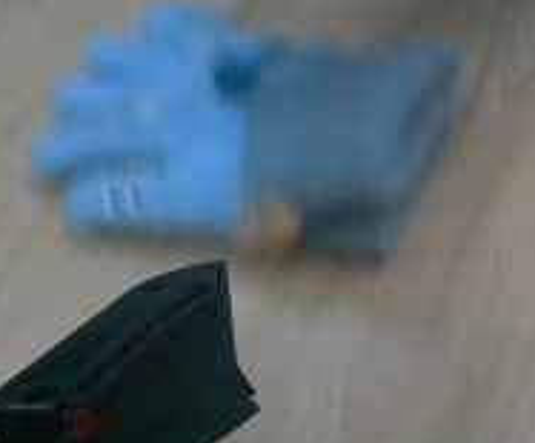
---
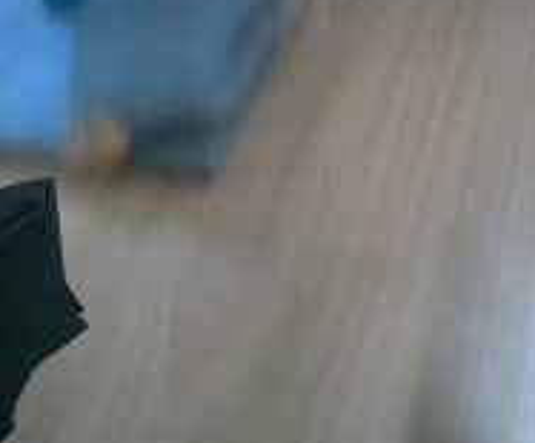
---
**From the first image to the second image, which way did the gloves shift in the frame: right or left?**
left

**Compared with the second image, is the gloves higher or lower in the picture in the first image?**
lower

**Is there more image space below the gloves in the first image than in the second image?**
no

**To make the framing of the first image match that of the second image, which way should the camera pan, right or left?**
right

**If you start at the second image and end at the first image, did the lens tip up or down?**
up

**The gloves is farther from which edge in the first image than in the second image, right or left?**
left

